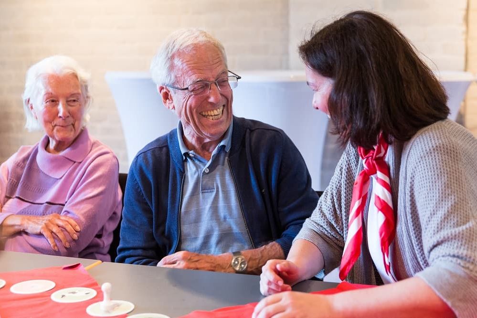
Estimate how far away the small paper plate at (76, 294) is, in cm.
118.8
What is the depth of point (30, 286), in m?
1.24
